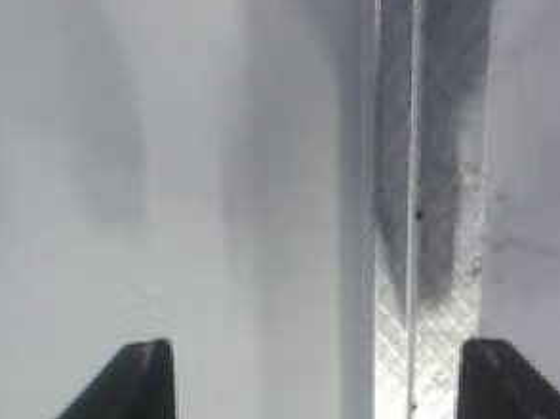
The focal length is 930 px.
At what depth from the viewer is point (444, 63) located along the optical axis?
0.133 m

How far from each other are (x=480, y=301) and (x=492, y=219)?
0.55 inches

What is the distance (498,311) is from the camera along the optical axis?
0.488 ft

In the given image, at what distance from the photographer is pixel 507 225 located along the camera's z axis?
143 mm

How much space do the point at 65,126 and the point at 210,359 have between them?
0.044 m

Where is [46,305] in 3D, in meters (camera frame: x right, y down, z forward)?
(-0.036, 0.015, 0.147)

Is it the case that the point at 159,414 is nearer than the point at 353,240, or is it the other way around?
the point at 159,414

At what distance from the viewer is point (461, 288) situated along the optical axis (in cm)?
14.7

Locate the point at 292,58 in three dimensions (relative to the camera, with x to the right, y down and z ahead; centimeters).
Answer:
(0.2, -2.2, 13.3)

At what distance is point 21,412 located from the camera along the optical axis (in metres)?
0.154

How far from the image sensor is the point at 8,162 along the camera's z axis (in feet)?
0.452

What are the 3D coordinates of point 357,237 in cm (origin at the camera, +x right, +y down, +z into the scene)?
(1.2, 0.4, 14.4)

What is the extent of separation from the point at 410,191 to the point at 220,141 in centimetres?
3.0

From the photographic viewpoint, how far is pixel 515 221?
14.3 centimetres

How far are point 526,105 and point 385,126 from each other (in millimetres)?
21

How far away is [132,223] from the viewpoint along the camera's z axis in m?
0.142

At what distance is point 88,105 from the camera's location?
0.442ft

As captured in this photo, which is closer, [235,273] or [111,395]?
[111,395]

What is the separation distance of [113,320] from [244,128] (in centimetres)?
3.8

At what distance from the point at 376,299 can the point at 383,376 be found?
0.014 m

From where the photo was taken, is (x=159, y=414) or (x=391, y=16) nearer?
(x=159, y=414)
